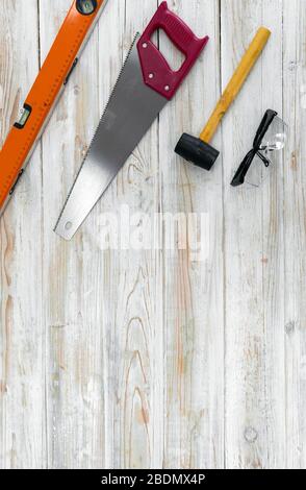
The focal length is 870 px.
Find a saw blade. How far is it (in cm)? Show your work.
Pixel: (111, 143)
Edge pixels: (66, 239), (138, 34)
Apparent span = √((138 − 66)² + (239 − 34)²) = 217 px
Real span ≈ 44.1 cm
Distance = focal length × real span ÷ apparent span = 870 × 44.1 ÷ 217 = 176.8 cm
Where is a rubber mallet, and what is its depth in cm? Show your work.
Pixel: (226, 100)
Edge pixels: (190, 162), (266, 29)
Apparent span = √((266 − 190)² + (162 − 29)²) = 153 px
Real span ≈ 30.5 cm
Distance = focal length × real span ÷ apparent span = 870 × 30.5 ÷ 153 = 173.4 cm
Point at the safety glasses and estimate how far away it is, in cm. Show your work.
Pixel: (262, 151)
Edge pixels: (237, 186), (279, 118)
Apparent span = √((279 − 237)² + (186 − 118)²) = 80 px
Real span ≈ 16.1 cm
Distance = focal length × real span ÷ apparent span = 870 × 16.1 ÷ 80 = 175.1 cm
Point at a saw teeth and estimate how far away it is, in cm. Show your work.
Pixel: (98, 126)
Edge pixels: (54, 230), (137, 32)
Apparent span = √((137 − 54)² + (230 − 32)²) = 215 px
Real span ≈ 43.3 cm
Distance = focal length × real span ÷ apparent span = 870 × 43.3 ÷ 215 = 175.2 cm
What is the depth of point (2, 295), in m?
1.819
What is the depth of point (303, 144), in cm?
178.0
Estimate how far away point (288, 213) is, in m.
1.788
